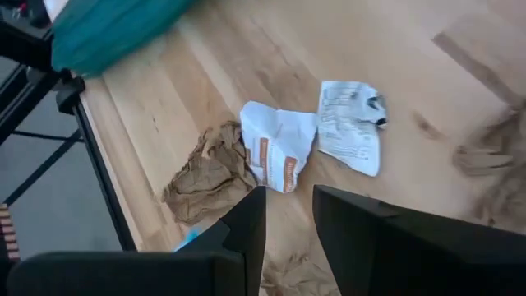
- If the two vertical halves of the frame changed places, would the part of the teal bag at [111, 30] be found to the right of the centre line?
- Yes.
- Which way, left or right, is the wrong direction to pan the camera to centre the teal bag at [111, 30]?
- Right.
